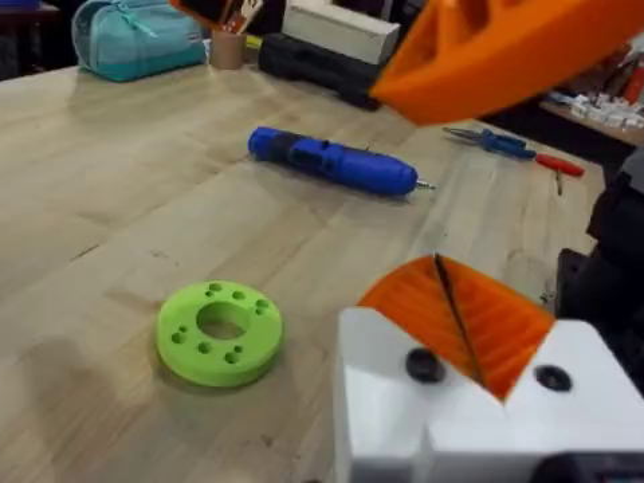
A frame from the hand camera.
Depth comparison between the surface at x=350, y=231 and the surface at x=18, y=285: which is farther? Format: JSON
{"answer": "surface at x=350, y=231"}

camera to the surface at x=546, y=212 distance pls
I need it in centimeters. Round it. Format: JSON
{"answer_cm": 67}

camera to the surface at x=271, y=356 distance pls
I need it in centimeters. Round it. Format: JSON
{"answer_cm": 34}

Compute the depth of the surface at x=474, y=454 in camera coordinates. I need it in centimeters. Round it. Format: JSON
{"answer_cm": 10}

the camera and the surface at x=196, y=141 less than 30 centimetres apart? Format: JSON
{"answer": false}

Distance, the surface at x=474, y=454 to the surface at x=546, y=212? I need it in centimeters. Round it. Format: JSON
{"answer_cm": 63}

